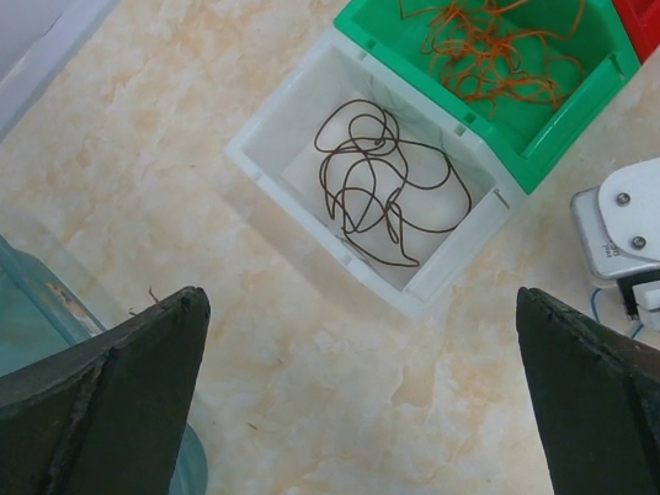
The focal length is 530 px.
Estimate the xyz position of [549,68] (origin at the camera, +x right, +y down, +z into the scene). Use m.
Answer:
(0.170, -0.139, 0.397)

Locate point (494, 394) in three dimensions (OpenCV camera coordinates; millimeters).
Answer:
(120, 107, 384)

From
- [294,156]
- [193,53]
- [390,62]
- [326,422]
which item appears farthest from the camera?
[193,53]

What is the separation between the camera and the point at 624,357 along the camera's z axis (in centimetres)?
9.0

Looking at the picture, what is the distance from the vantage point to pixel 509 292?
0.39 m

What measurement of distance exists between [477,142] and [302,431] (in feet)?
0.84

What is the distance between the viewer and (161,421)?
0.389 feet

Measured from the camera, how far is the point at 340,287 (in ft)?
1.40

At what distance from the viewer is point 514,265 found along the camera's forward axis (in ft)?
1.28

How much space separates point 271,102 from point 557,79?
0.717ft

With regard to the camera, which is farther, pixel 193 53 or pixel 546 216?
pixel 193 53

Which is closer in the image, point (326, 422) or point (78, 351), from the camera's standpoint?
point (78, 351)

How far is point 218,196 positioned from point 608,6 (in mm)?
330

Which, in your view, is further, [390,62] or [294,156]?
[294,156]

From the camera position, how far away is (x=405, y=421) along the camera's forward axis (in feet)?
1.31

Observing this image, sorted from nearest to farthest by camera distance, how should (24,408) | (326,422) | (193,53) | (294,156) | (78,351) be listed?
1. (24,408)
2. (78,351)
3. (326,422)
4. (294,156)
5. (193,53)

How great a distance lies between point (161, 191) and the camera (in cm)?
48.6

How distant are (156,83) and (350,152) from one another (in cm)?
20.7

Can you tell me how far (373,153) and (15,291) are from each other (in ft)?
1.18

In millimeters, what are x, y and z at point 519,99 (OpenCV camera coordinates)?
(146, -115, 400)

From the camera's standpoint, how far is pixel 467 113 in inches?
13.25

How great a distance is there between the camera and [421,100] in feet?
1.14

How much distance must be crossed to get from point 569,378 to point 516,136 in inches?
12.90
